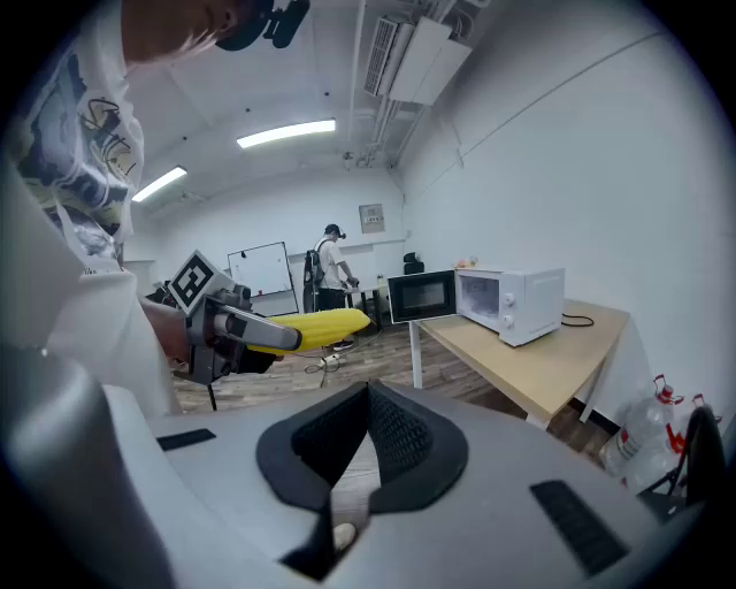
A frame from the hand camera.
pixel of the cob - (x=312, y=330)
